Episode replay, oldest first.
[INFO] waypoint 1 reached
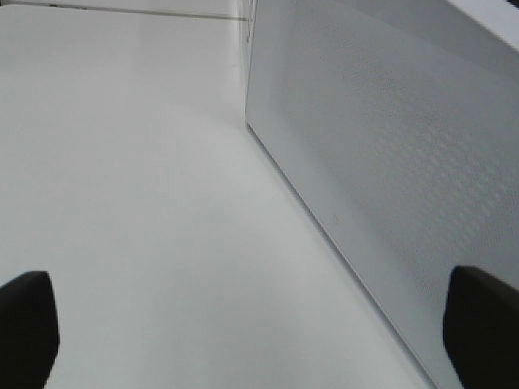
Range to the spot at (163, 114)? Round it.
Somewhere near 0.53 m.
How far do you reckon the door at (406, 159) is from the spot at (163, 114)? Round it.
approx 0.30 m
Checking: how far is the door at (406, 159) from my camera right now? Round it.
That's 0.31 m.
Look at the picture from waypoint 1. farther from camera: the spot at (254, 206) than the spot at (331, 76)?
yes
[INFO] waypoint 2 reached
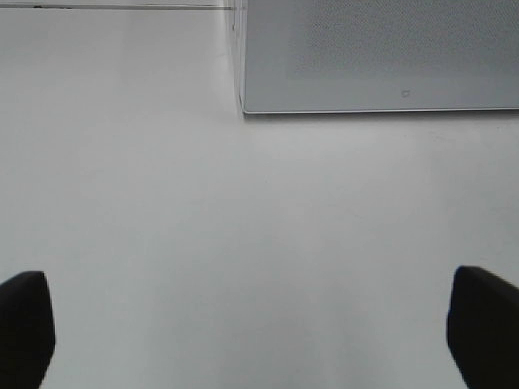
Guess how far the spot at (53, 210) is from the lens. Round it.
About 0.45 m from the camera.
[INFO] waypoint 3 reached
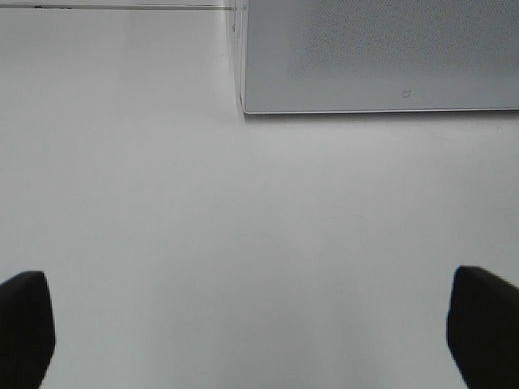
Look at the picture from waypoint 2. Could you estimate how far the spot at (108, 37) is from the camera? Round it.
Approximately 0.63 m.
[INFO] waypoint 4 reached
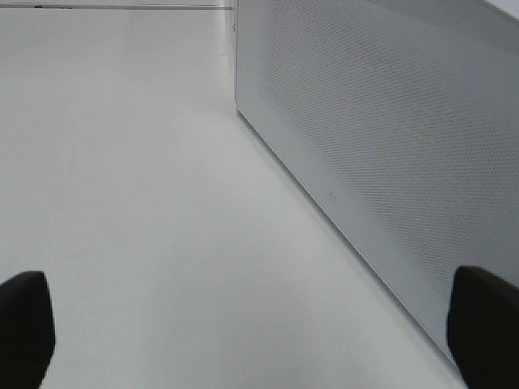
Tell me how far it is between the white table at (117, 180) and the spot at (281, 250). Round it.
It comes to 0.17 m.
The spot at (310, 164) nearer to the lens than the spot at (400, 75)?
no
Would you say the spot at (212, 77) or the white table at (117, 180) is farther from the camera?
My answer is the spot at (212, 77).
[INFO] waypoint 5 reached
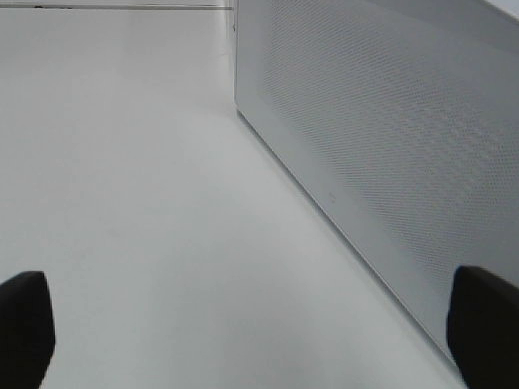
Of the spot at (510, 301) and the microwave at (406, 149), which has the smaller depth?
Pretty sure it's the spot at (510, 301).
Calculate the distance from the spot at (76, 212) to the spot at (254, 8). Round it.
About 0.24 m, straight-line.
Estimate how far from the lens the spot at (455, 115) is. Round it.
Estimated at 0.27 m.
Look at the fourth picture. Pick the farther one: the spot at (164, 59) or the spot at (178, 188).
The spot at (164, 59) is further.
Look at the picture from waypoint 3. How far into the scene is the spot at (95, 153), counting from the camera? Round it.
Maybe 0.50 m.
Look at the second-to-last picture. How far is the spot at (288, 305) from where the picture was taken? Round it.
Roughly 0.39 m from the viewpoint.
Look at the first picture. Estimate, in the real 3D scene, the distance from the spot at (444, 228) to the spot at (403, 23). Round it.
Roughly 0.12 m.
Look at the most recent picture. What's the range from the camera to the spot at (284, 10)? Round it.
Looks like 0.39 m.
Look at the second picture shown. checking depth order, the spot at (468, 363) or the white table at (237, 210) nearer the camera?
I'd say the spot at (468, 363).
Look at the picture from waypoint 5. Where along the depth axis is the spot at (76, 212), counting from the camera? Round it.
Its depth is about 0.45 m.
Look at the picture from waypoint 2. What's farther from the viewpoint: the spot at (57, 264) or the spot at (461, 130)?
The spot at (461, 130) is the farther one.
